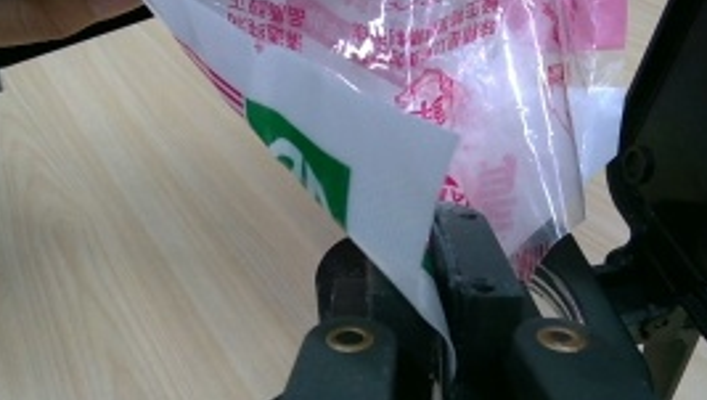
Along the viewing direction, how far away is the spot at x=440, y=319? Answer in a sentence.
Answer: The spot at x=440, y=319 sits 0.080 meters from the camera.
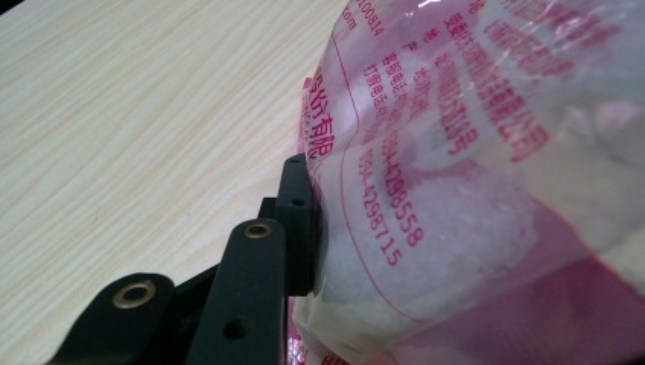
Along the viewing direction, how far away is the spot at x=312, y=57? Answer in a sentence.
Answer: The spot at x=312, y=57 sits 0.201 meters from the camera.
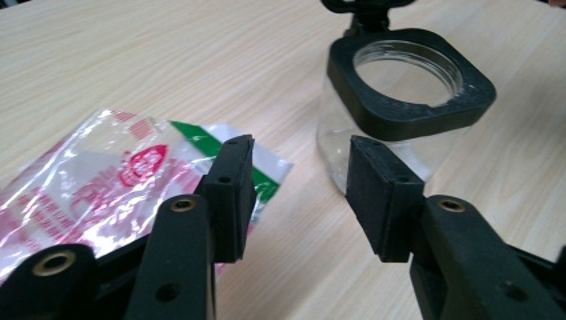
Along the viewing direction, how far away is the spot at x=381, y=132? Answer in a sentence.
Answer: The spot at x=381, y=132 sits 0.140 meters from the camera.
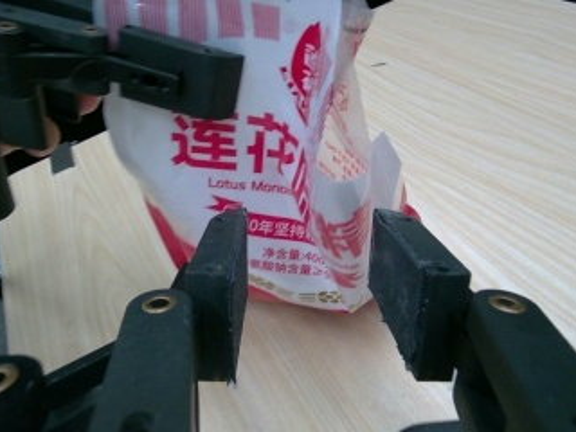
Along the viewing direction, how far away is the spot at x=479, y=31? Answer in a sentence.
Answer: The spot at x=479, y=31 sits 0.410 meters from the camera.
